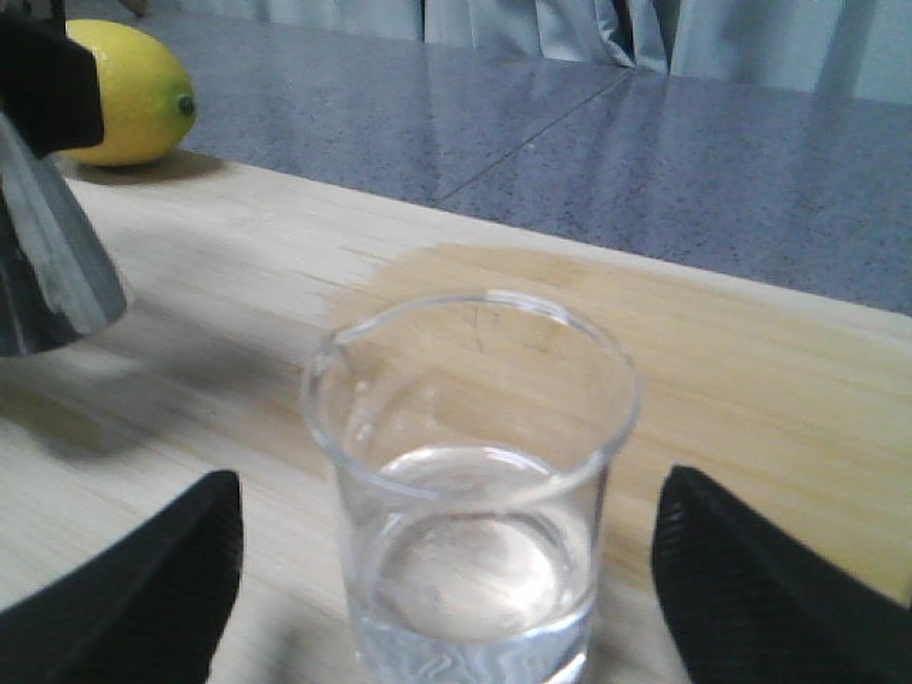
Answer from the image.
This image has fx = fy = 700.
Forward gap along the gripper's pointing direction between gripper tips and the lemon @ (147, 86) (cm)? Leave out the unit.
22.1
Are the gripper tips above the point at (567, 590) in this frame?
yes
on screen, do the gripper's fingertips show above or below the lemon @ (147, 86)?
below
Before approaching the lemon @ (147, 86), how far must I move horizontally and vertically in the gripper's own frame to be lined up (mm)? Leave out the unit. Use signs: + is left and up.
131, 62
